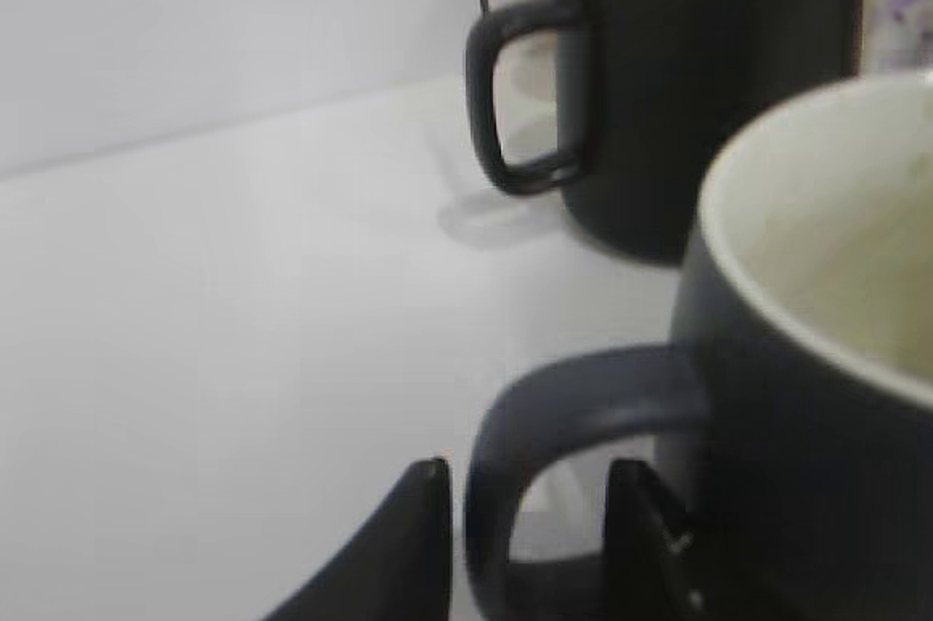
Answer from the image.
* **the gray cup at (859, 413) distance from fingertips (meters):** 0.054
